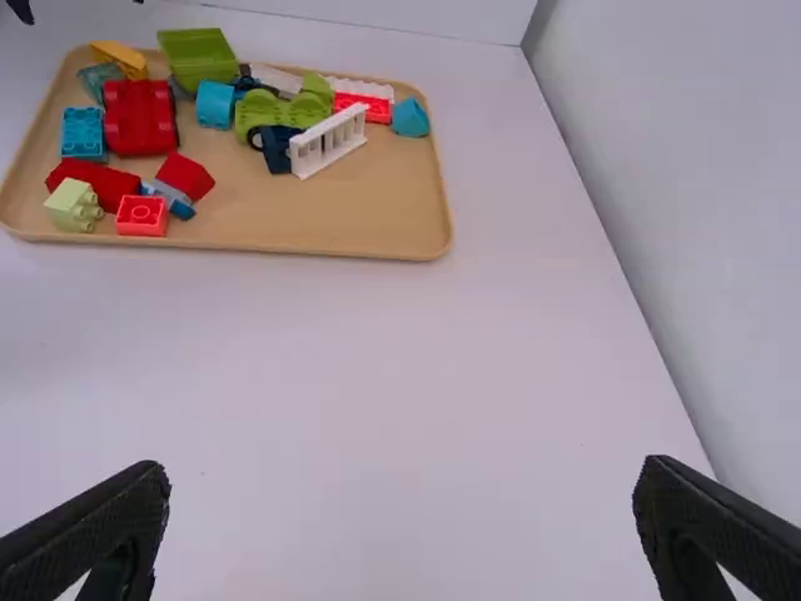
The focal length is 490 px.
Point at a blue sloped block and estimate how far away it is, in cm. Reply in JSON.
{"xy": [411, 119], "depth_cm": 53.3}
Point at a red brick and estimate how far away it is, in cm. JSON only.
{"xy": [142, 215], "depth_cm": 39.5}
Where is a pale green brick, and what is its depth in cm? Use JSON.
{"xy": [73, 208], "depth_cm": 37.0}
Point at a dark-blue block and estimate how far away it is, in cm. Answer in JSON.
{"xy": [275, 150], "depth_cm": 45.0}
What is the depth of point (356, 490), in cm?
33.0
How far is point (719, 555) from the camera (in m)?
0.07
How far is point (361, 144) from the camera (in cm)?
51.8
